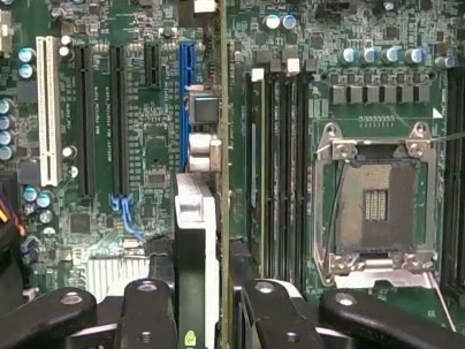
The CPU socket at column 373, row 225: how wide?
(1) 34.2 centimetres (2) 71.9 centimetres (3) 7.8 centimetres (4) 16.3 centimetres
3

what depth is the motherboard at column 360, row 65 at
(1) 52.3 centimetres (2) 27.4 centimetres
2

